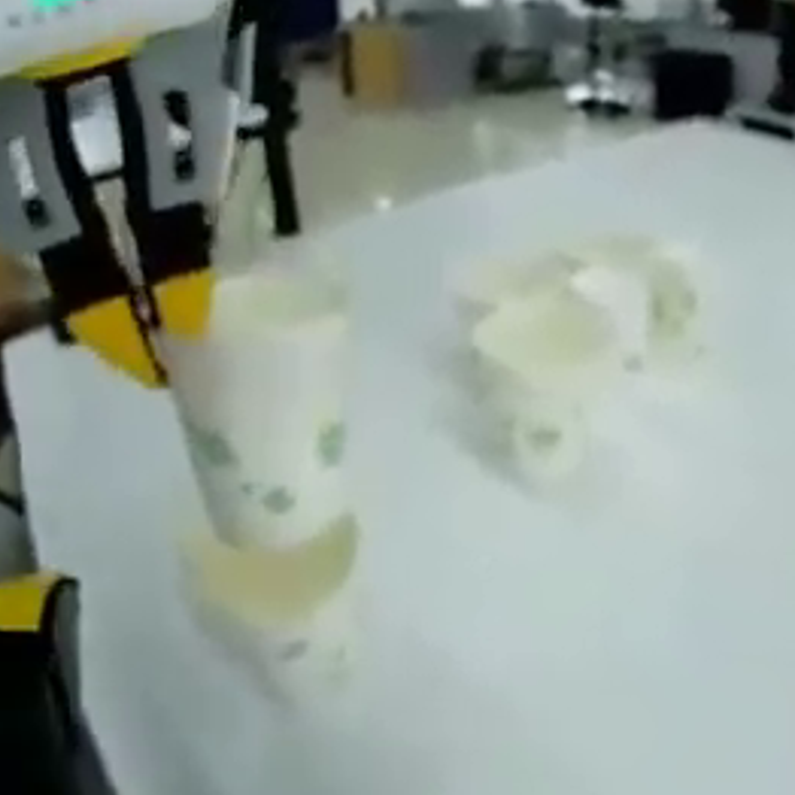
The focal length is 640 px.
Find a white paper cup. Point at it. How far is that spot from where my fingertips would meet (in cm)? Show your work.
Where the fingertips would meet: pixel (490, 568), depth ≈ 12.8 cm
White paper cup: pixel (259, 386), depth ≈ 18.7 cm
Ahead = object depth - fingertip depth = 18.7 - 12.8 = 5.9 cm
Right of the fingertips ≈ -6.4 cm
Down from the fingertips ≈ -3.1 cm
Distance = sqrt(ahead^2 + right^2 + down^2) = sqrt(5.9^2 + (-6.4)^2 + (-3.1)^2) = 9.2 cm
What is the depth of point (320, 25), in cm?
536.9
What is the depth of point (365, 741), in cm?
21.9
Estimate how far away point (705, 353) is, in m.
0.45
